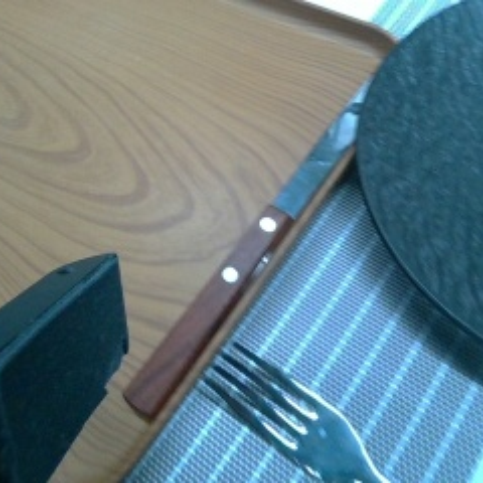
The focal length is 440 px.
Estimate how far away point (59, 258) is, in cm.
20.2
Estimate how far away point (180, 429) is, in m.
0.167
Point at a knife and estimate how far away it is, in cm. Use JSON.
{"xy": [250, 276], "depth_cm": 18.3}
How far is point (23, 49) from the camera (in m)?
0.270
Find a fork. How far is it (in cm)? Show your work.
Position in the image: (306, 423)
Edges: (279, 450), (320, 397)
Size in the image = sqrt((320 - 279)^2 + (450 - 397)^2) = 67 px
Physical size ≈ 2.4 cm
Distance from the camera = focal length * physical size / size in the image = 440 * 2.4 / 67 = 15.8 cm
